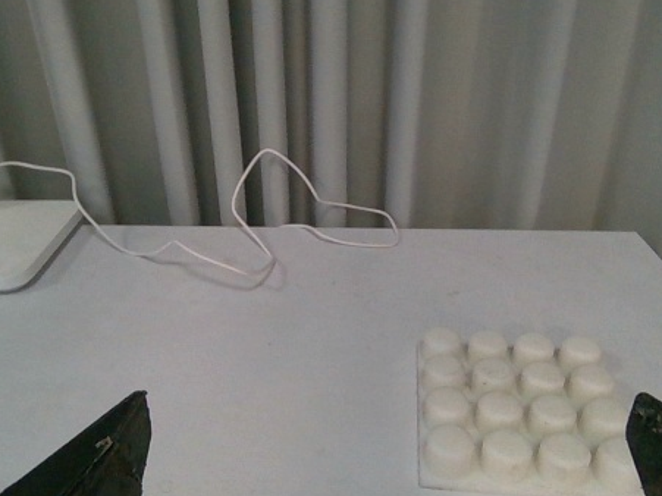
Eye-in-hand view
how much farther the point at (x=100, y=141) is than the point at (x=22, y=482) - 545 millimeters
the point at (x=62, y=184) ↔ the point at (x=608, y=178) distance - 592 millimeters
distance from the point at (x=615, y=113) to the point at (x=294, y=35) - 327 millimeters
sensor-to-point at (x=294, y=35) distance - 558 millimeters
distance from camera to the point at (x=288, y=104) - 589 millimeters
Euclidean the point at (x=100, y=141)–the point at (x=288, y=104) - 205 millimeters
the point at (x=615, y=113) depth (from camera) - 589 millimeters
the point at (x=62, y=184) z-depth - 639 millimeters
